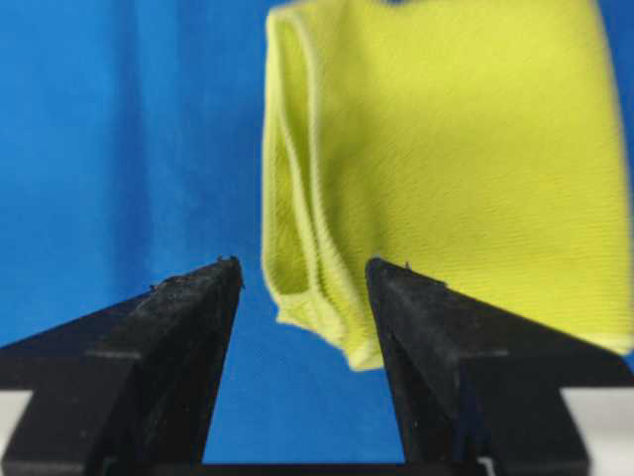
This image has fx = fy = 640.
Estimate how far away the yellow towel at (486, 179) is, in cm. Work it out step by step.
Real span: about 15.1 cm
Endpoints: (264, 187), (625, 175)
Span in pixels = sqrt((625 - 264)^2 + (187 - 175)^2) = 361 px
Distance from the camera = focal length * real span / span in pixels = 640 * 15.1 / 361 = 26.8 cm
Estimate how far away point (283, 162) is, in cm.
25.9
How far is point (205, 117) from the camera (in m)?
0.29
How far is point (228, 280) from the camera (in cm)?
14.4
